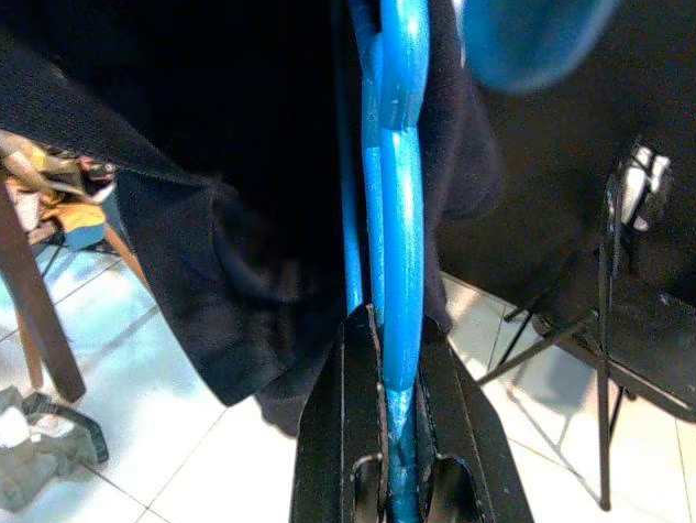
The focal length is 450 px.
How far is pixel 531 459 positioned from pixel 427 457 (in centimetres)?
111.3

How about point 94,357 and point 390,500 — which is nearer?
point 390,500

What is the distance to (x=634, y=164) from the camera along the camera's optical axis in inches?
32.00

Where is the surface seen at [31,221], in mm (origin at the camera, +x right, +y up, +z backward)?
(-550, 69, -767)

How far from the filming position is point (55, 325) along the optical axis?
835 mm

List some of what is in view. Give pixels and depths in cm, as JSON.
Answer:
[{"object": "black folding chair", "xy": [644, 329], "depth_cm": 94.0}]

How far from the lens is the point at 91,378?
39.46 inches

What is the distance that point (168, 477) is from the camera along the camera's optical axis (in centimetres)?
89.1

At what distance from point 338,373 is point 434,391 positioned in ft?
0.054

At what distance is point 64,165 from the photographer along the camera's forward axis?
814 millimetres

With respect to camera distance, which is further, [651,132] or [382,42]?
[651,132]

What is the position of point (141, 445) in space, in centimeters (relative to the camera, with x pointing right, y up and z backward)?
(-43.1, -38.2, -92.5)

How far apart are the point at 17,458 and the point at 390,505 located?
1.059m

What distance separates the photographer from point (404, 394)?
0.076 metres

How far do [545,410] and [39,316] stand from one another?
1128mm

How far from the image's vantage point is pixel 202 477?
2.943 feet

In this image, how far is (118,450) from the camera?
912 mm
